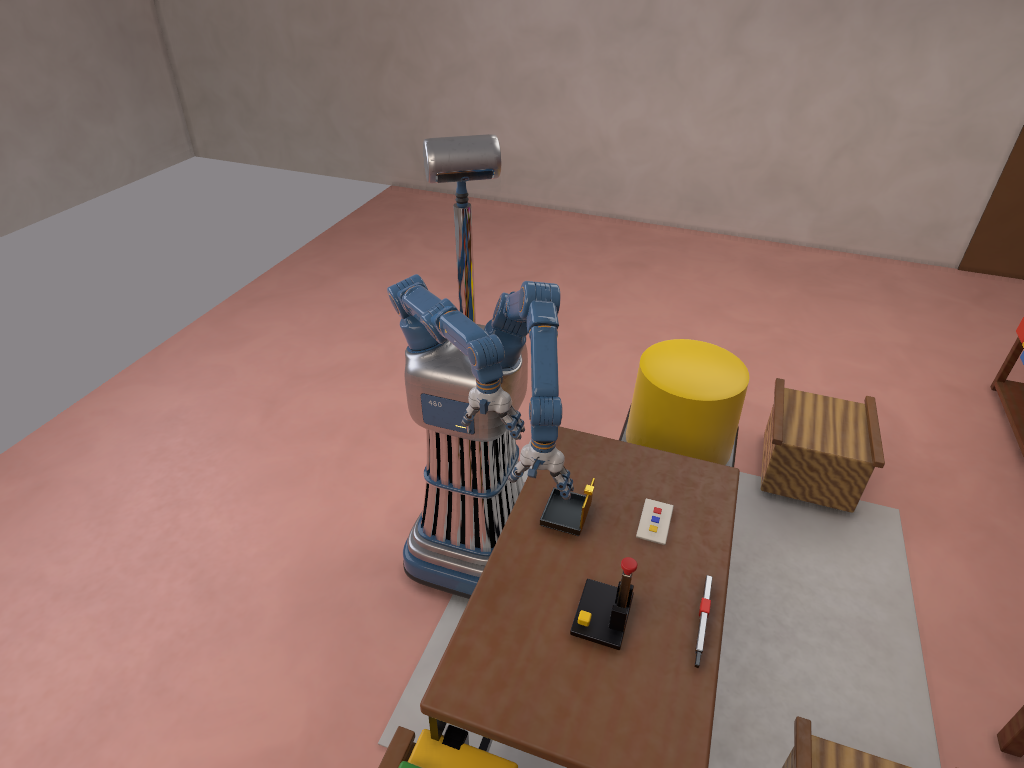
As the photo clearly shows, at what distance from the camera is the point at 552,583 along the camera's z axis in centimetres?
166.2

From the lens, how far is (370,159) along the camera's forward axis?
6.111 meters

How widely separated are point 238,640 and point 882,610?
2.421 metres

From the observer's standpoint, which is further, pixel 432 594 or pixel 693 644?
pixel 432 594

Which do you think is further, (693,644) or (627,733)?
(693,644)

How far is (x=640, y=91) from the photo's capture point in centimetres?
501.0

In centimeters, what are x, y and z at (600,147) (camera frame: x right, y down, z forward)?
(71.7, -191.5, 534.5)

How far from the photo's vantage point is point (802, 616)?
2.508 m

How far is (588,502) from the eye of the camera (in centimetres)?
178.8

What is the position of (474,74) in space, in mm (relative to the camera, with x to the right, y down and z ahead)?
(-304, -2512, 5357)

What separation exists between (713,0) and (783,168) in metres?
1.286

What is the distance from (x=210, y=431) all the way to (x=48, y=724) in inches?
57.60

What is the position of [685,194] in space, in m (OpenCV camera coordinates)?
(1.400, -1.529, 5.327)

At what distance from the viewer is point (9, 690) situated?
2.234 meters

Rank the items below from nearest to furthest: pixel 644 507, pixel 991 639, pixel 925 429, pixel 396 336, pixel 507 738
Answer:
pixel 507 738 → pixel 644 507 → pixel 991 639 → pixel 925 429 → pixel 396 336

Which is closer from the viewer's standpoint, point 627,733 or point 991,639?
point 627,733

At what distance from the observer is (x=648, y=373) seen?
2.292 m

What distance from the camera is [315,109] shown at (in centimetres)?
601.3

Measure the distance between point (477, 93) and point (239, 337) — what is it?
288.5 cm

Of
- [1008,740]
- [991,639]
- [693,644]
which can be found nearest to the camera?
[693,644]

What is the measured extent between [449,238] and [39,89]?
3.403 meters

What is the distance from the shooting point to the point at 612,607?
4.938 ft

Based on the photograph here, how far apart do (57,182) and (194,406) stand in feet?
11.106
